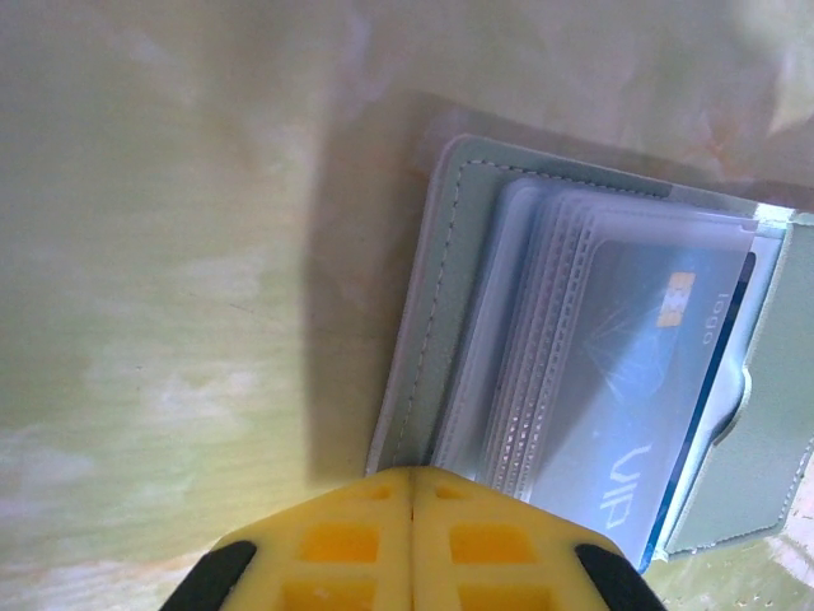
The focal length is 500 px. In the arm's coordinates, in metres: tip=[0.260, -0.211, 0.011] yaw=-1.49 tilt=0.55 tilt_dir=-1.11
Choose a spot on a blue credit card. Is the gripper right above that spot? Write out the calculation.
Blue credit card: pixel (662, 381)
Spot straight below the gripper: (412, 461)
Gap right in the image ≈ 0.051 m
Gap up in the image ≈ 0.012 m
Image right, in the arm's axes = (cos(yaw), sin(yaw)) = (cos(-1.49), sin(-1.49)) = (0.081, -0.997)
Image up, in the arm's axes = (-sin(yaw), cos(yaw)) = (0.997, 0.081)
Move = gap right × image right + gap up × image up = 0.051 × (0.081, -0.997) + 0.012 × (0.997, 0.081) = (0.016, -0.050) m
New position = tip + move = (0.260, -0.211) + (0.016, -0.050) = (0.276, -0.261) m
Length of the move = √(0.016² + (-0.050)²) = 0.052 m
Lined up (within 0.02 m)? 0.052 ≥ 0.02, so no
